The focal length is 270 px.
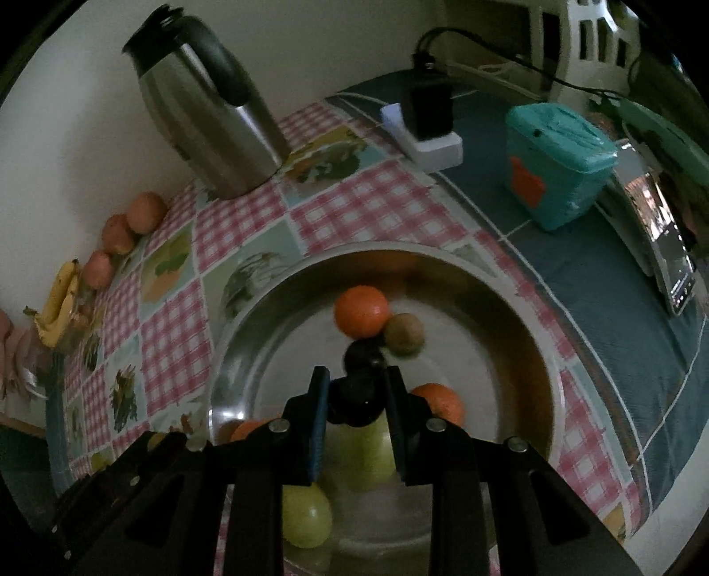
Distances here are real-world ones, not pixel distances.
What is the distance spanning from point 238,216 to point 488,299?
0.919ft

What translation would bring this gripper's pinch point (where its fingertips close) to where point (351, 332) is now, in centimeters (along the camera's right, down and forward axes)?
(-0.2, -1.8, 4.7)

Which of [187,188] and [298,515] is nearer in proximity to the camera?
[298,515]

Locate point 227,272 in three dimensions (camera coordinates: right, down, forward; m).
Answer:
(-0.132, -0.033, 0.262)

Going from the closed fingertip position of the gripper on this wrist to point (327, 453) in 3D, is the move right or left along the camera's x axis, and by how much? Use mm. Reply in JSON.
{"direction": "left", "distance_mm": 19}

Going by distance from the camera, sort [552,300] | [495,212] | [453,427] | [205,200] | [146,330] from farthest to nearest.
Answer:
[205,200] → [146,330] → [495,212] → [552,300] → [453,427]

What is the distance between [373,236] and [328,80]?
0.360 m

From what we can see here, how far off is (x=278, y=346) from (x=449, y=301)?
0.133 m

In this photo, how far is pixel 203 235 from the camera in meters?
0.301

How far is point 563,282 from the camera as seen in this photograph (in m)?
0.167

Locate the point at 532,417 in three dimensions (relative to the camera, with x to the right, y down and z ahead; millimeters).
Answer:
(107, 67, 126)

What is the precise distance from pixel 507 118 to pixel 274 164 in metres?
0.272

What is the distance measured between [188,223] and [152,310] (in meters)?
0.135

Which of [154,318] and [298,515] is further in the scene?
[154,318]

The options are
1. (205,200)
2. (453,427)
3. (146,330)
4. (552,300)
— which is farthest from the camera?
(205,200)

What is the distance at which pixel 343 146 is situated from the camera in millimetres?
293

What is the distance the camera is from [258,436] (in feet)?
0.238

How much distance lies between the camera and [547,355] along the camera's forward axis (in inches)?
4.89

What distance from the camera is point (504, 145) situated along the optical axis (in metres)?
0.235

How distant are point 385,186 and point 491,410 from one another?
8.49 inches

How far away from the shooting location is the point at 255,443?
6.9 cm

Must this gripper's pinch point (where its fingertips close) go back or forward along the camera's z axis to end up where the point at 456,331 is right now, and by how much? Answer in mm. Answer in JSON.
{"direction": "forward", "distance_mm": 46}

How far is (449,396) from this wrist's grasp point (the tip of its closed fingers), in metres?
0.056

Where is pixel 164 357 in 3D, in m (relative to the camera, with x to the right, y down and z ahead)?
(-0.211, 0.060, 0.247)

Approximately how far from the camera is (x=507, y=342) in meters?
0.149

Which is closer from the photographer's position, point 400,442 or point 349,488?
point 400,442

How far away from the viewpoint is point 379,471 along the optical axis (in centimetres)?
12.8
